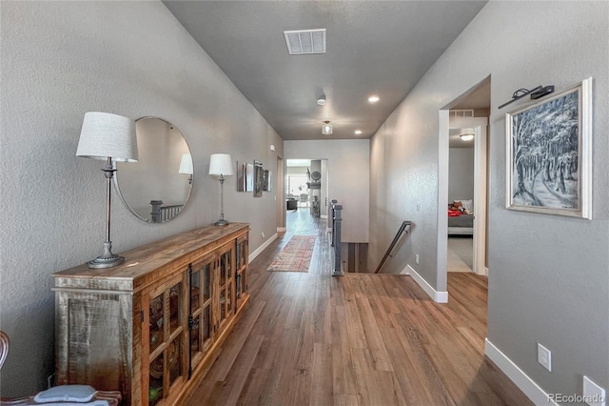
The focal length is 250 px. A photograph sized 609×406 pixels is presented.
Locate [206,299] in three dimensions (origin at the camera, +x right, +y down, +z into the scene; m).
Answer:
(-0.74, 0.72, 1.87)

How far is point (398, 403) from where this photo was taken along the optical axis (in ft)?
5.16

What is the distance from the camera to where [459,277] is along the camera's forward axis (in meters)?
3.89

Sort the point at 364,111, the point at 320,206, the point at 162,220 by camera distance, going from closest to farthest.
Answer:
the point at 162,220 < the point at 364,111 < the point at 320,206

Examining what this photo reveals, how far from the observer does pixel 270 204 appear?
620 cm

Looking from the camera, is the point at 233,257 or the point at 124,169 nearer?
the point at 124,169

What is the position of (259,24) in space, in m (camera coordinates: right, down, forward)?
(-0.42, -1.67, 2.33)

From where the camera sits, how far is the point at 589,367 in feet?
4.11

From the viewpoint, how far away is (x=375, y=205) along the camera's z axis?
671 centimetres

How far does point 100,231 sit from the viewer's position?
1.55m

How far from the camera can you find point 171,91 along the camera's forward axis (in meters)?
2.23

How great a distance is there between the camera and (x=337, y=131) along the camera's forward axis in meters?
6.66

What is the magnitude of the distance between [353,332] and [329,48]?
9.61 feet

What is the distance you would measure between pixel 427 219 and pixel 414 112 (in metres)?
1.65

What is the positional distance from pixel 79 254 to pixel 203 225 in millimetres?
1403

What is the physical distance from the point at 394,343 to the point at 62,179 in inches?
103

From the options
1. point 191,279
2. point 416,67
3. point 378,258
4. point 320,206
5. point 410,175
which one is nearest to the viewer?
point 191,279

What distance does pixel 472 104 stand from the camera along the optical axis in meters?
3.96

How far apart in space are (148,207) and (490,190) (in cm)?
274

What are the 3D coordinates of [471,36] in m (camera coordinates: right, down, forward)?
(1.52, -1.51, 2.28)

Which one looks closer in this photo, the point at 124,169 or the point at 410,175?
the point at 124,169

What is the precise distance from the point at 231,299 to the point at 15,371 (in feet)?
4.66
